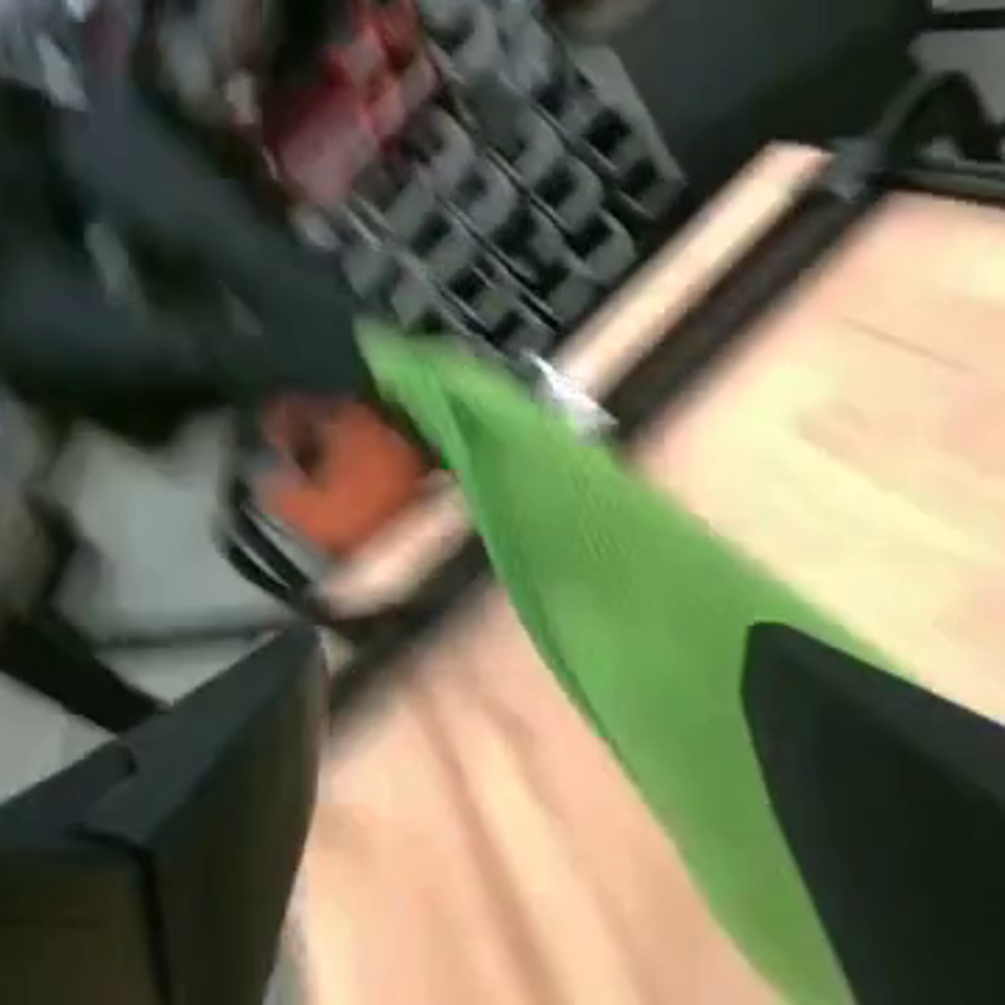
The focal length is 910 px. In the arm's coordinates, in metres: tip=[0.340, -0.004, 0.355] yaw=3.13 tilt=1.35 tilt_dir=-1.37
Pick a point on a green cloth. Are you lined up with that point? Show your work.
Green cloth: pixel (643, 598)
Going straight down, the gripper lands: right of the picture
Error right in the picture ≈ 0.003 m
Error up in the picture ≈ 0.028 m
Picture right, in the arm's axes = (cos(yaw), sin(yaw)) = (cos(3.13), sin(3.13)) = (-1.000, 0.012)
Picture up, in the arm's axes = (-sin(yaw), cos(yaw)) = (-0.012, -1.000)
Move = error right × picture right + error up × picture up = 0.003 × (-1.000, 0.012) + 0.028 × (-0.012, -1.000) = (-0.003, -0.028) m
New position = tip + move = (0.340, -0.004) + (-0.003, -0.028) = (0.337, -0.032) m
Distance to move = √((-0.003)² + (-0.028)²) = 0.028 m
Lined up (within 0.02 m)? 0.028 ≥ 0.02, so no
